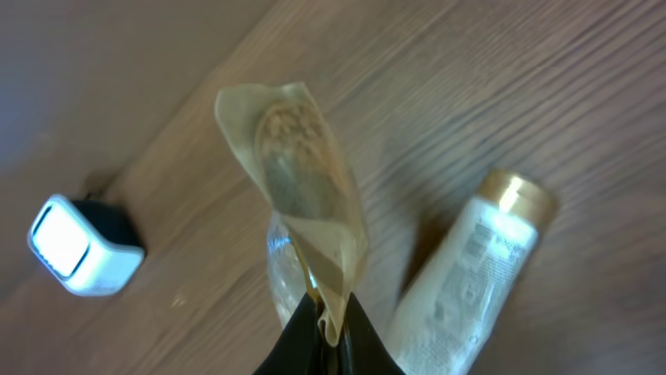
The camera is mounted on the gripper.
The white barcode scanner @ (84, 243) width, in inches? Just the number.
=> 5.7
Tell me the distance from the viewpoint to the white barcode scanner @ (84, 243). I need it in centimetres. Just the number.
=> 42.4
